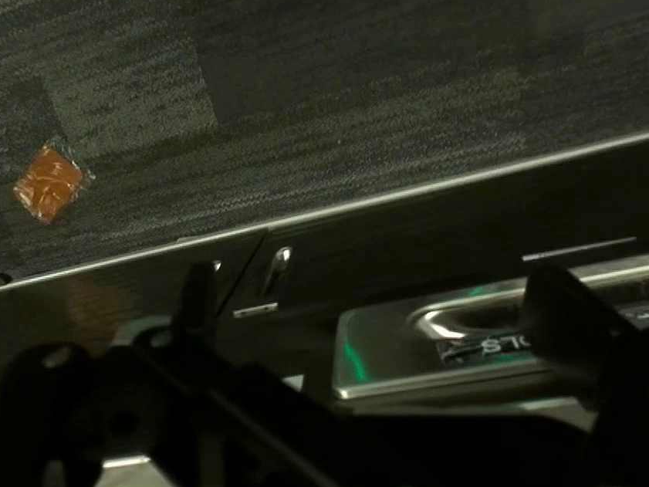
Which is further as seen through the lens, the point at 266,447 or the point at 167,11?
the point at 167,11

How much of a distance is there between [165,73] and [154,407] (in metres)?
0.992

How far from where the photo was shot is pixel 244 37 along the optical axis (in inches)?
38.59

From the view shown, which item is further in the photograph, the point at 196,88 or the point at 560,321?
the point at 196,88

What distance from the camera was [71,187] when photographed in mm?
1075

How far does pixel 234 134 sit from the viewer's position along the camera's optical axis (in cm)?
103.1

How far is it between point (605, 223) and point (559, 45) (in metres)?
0.482

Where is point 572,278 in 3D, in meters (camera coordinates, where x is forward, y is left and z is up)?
(0.153, -0.064, -0.009)

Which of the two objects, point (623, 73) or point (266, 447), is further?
point (623, 73)

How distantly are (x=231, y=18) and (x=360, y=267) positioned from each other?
1.875 feet

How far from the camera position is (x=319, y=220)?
873 millimetres

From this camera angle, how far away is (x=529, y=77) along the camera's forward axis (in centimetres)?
97.3

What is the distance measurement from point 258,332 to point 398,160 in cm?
58.3

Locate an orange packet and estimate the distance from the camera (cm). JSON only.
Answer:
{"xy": [49, 184], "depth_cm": 107.4}

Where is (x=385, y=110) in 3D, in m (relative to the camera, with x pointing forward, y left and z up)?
(1.004, -0.104, 0.230)

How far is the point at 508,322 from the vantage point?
425mm

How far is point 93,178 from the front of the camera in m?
1.069

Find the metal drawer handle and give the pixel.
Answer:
(390, 350)

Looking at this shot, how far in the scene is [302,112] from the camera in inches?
39.89
